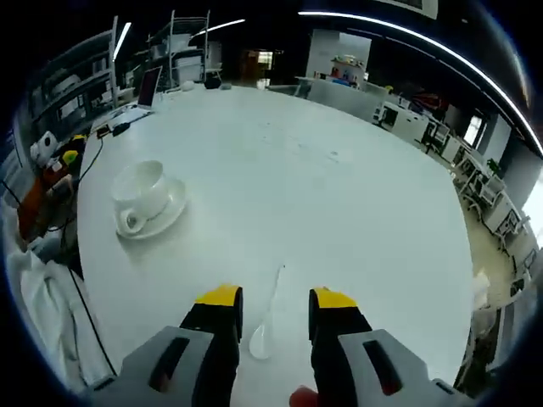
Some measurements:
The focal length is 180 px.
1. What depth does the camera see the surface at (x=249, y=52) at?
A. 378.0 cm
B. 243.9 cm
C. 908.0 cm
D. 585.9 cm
A.
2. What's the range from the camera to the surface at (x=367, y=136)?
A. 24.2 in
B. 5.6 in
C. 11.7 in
A.
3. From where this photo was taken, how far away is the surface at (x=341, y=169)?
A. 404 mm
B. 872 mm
A.
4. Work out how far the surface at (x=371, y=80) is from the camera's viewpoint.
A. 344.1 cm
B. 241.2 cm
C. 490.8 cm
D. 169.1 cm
A.
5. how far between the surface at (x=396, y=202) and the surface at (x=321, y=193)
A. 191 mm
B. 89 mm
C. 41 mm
A.
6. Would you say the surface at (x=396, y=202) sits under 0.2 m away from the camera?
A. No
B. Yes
A.
